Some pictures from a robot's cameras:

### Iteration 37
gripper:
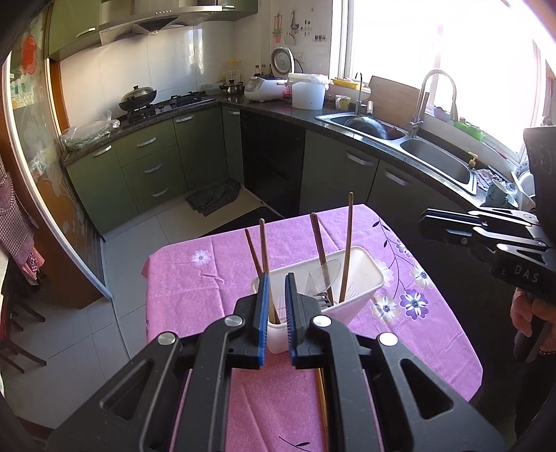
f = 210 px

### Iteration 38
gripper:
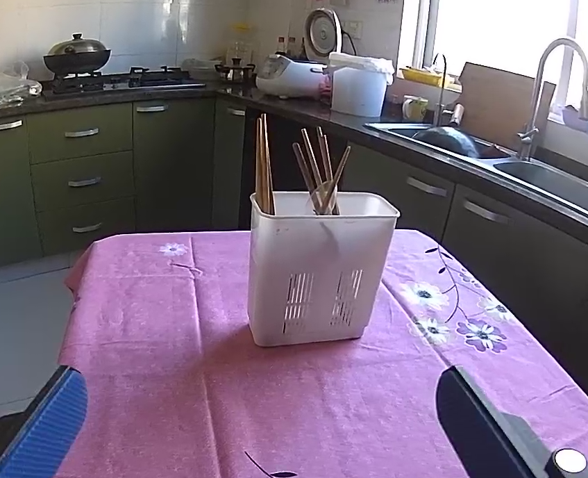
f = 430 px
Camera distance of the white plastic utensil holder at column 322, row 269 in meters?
Approximately 0.42 metres.
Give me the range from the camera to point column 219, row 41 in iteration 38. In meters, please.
Approximately 2.34 metres.
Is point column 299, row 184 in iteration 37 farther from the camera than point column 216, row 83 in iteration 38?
No.
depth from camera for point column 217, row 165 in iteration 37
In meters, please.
Approximately 1.76 metres.
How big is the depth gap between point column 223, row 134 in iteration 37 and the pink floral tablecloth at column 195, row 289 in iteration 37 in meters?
Approximately 1.23 metres.
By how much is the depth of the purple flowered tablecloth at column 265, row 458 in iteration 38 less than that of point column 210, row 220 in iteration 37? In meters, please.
1.28 metres.
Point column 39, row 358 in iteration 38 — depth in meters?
Approximately 1.28 metres.
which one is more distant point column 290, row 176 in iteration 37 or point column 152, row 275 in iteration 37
Point column 290, row 176 in iteration 37.
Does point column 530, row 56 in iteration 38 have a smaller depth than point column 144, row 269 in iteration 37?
No.
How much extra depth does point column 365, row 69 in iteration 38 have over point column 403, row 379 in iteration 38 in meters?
Approximately 0.99 metres.
